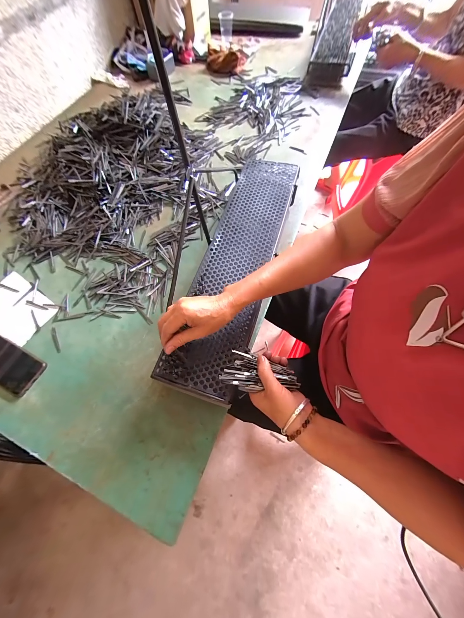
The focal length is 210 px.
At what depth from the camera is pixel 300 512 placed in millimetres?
792

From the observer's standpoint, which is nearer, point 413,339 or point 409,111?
point 413,339

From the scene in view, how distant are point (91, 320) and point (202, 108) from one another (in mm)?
929

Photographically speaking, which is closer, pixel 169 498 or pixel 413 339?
pixel 413 339

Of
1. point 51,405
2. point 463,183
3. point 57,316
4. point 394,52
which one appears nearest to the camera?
point 463,183

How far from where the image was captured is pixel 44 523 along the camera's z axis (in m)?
0.832

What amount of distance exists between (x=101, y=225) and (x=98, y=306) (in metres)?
0.239

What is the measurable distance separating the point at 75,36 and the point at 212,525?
2.040m

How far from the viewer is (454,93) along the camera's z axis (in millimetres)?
688

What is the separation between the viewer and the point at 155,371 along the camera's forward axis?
36.9 cm

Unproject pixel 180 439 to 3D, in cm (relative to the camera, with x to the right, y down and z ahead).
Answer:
(-9.3, 23.9, 38.4)

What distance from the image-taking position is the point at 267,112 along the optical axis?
790 millimetres

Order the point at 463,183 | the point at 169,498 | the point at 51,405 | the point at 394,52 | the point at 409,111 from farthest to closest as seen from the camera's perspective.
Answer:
the point at 409,111
the point at 394,52
the point at 51,405
the point at 169,498
the point at 463,183

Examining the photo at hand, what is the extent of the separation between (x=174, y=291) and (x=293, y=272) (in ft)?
0.974

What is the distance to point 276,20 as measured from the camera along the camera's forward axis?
1.050m

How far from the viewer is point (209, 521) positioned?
0.798 m

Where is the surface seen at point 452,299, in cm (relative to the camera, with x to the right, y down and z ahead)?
(20.0, -0.9, 19.1)

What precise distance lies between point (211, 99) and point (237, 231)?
804mm

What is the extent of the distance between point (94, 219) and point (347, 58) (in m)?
1.082

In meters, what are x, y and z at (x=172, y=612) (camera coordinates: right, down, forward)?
(-0.203, 1.034, 0.717)

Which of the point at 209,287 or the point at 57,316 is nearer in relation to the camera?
the point at 209,287

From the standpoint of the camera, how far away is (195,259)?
544mm

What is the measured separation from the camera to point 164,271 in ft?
1.742
